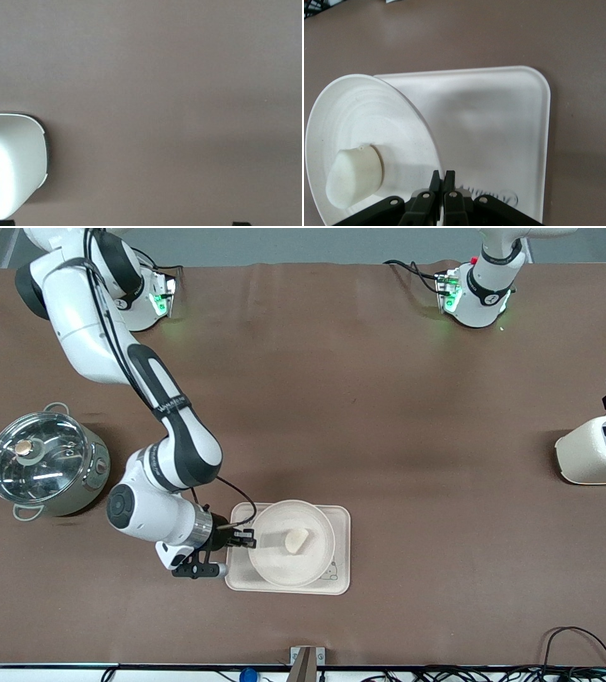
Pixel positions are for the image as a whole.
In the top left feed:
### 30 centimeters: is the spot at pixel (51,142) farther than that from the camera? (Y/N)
Y.

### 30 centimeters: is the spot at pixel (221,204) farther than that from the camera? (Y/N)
Y.

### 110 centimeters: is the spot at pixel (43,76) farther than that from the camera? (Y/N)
N.

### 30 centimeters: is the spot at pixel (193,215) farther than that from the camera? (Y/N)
Y.

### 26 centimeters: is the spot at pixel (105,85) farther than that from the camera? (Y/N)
Y.

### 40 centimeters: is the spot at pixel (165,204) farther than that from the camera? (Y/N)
Y.

